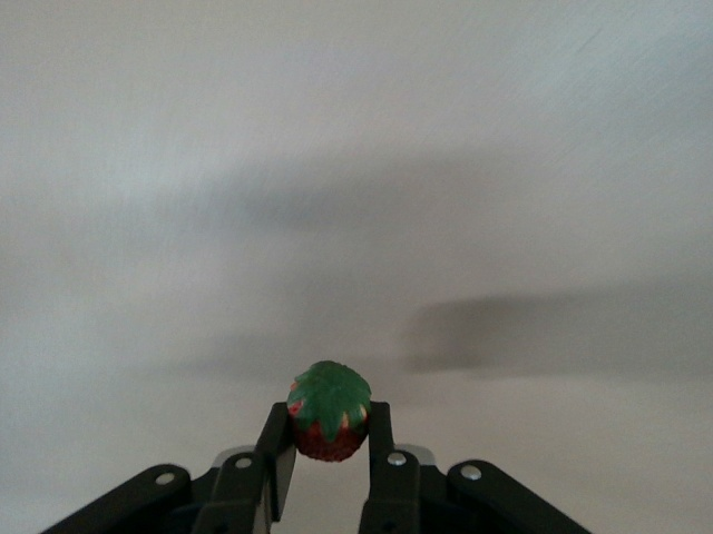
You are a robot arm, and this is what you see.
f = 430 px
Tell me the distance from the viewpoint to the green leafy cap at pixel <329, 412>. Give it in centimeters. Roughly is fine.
Somewhere near 14 cm.
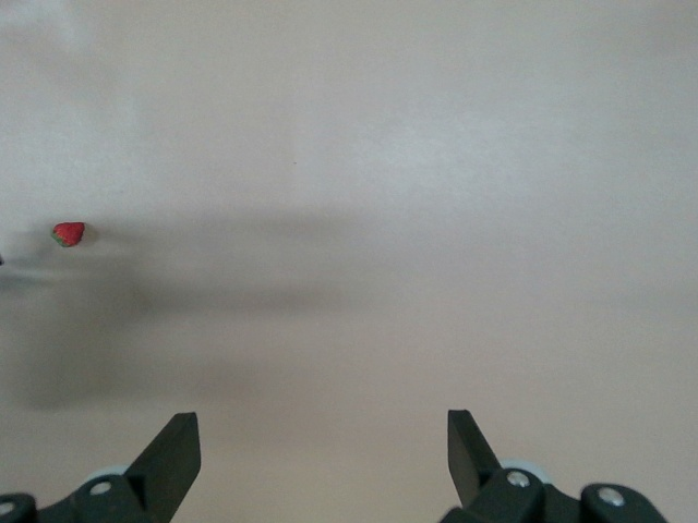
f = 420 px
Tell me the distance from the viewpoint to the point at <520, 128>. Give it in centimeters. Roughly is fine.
Somewhere near 52 cm.
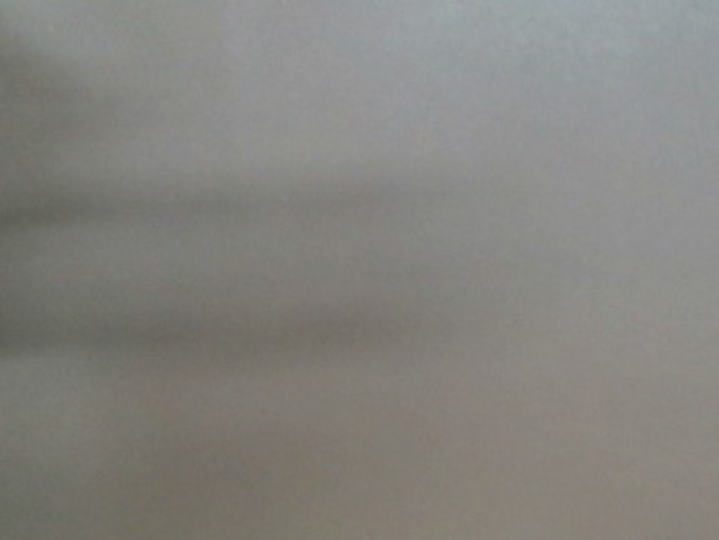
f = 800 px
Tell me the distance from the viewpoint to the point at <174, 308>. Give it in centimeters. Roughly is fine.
Somewhere near 68 cm.
